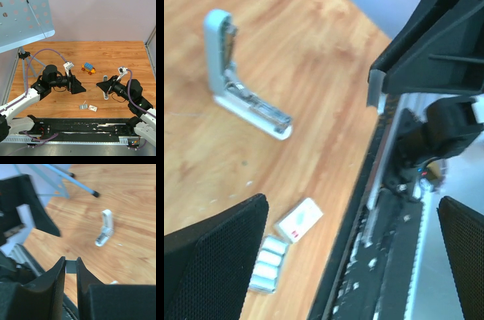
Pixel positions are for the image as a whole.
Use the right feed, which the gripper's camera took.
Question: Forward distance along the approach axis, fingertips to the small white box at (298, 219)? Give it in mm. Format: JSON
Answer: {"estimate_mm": 92}

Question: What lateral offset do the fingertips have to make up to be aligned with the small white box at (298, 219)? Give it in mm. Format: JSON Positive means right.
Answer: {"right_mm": -68}

